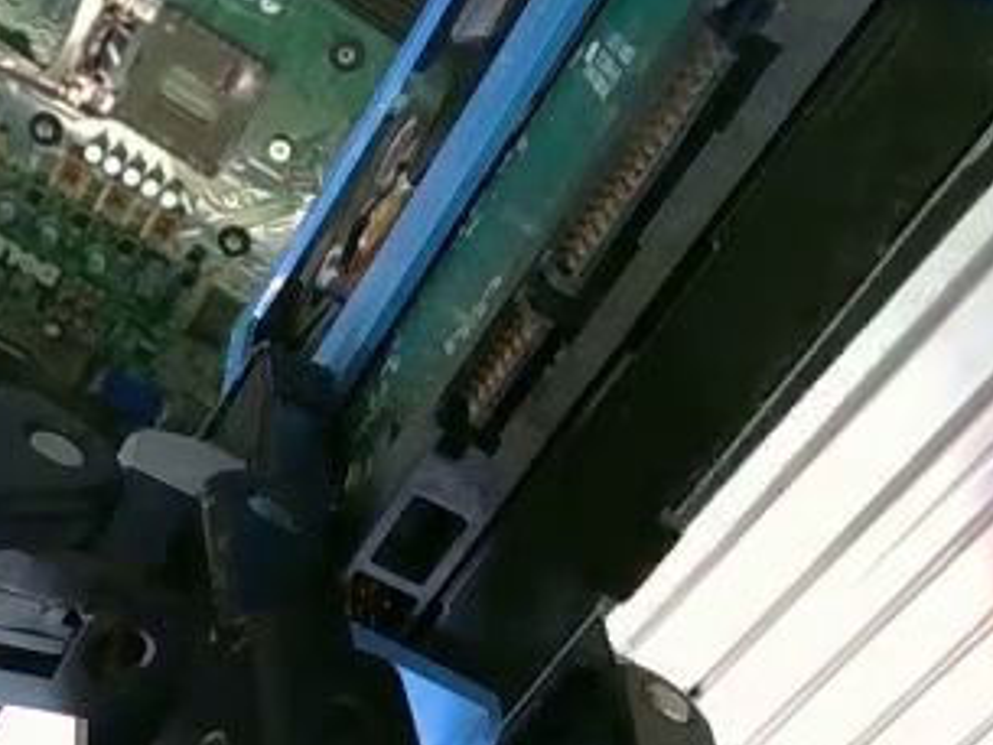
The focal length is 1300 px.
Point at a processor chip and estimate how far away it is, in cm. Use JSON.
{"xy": [196, 89], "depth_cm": 43.2}
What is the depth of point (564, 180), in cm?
11.8
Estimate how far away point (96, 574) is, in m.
0.117
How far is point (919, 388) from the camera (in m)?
0.494
